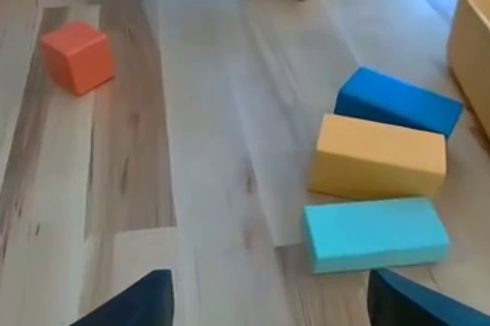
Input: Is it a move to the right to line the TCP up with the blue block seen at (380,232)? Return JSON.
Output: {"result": true}
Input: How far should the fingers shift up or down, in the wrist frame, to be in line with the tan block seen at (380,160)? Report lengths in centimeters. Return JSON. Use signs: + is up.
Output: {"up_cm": 0.6}
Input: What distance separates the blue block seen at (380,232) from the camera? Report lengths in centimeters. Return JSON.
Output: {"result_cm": 19.5}
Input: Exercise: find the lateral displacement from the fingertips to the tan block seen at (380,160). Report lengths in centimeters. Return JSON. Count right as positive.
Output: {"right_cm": 5.7}
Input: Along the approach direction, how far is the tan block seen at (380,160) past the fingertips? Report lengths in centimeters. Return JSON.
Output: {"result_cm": 10.4}
